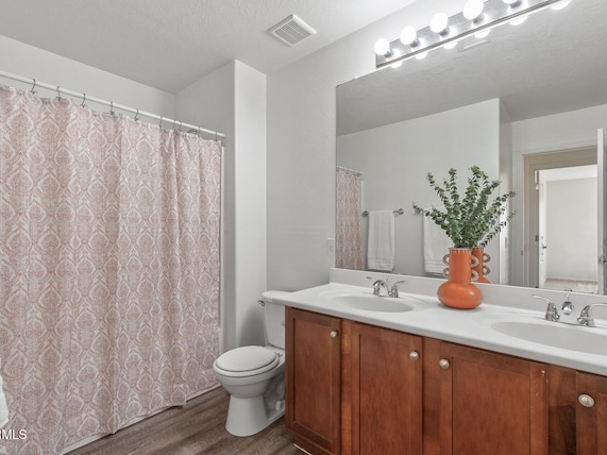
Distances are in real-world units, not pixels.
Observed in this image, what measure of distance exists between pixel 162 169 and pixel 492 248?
2064 mm

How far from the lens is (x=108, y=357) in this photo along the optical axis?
72.5 inches

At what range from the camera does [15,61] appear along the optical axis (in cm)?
206

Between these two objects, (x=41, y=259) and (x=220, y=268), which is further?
(x=220, y=268)

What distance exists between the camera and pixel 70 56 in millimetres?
2272

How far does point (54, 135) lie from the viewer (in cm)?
167

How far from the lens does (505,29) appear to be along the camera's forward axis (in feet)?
5.07

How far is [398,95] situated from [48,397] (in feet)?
8.49

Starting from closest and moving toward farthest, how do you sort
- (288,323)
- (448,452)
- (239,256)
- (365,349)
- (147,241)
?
1. (448,452)
2. (365,349)
3. (288,323)
4. (147,241)
5. (239,256)

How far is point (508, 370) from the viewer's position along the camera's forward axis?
1.05 m

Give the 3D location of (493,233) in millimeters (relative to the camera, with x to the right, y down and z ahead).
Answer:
(928, 28, 1569)

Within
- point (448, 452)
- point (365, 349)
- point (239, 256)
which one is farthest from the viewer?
point (239, 256)

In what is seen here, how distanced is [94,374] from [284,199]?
5.53 ft

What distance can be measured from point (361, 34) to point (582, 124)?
132cm

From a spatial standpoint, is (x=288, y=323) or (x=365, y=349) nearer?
(x=365, y=349)

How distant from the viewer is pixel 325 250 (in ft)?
7.36

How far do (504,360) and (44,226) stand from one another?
218cm

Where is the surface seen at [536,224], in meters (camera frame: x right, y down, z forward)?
(1.09, -0.01, 1.51)

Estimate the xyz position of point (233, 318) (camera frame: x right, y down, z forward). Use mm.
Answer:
(-548, 704, 2399)

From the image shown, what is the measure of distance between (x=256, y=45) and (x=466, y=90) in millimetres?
1417

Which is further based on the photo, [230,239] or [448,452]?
[230,239]

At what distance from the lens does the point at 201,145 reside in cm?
232

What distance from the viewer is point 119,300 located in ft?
6.15
